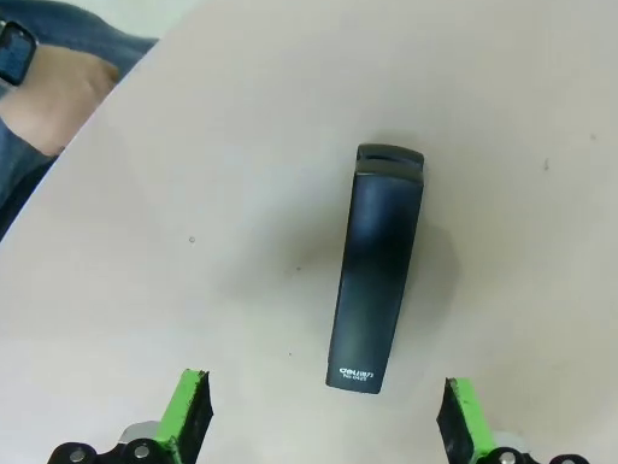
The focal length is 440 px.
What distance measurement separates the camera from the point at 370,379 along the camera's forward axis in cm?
20.0

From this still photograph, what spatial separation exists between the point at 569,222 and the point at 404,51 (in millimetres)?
123

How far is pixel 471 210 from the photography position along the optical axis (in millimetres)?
212

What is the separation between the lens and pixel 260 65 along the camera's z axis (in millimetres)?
214

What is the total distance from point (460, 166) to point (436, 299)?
7.1 centimetres

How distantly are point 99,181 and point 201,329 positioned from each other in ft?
0.36

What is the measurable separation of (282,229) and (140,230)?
8.7 cm

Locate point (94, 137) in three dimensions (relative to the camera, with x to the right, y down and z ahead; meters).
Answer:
(-0.128, -0.058, 0.237)

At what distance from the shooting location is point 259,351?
0.25 m

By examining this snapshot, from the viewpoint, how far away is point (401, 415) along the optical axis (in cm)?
24.2

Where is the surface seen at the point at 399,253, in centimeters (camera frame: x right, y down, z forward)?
(3.7, 0.9, 17.7)

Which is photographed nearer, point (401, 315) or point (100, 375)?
point (401, 315)

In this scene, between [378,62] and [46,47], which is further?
[46,47]

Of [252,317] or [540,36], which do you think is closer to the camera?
[540,36]

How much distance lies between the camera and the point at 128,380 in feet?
0.89

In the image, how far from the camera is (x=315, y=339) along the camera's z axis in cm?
24.0

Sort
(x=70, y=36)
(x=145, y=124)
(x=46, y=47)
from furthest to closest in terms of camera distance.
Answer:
(x=70, y=36) → (x=46, y=47) → (x=145, y=124)

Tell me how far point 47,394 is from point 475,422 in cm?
32.8

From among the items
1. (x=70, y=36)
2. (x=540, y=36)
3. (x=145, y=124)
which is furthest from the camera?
(x=70, y=36)

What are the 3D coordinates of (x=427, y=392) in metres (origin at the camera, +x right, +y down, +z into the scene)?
(0.069, 0.093, 0.237)

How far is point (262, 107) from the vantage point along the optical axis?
218 mm

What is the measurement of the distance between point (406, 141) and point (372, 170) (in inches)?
2.01

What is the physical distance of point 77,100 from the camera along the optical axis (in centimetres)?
29.0
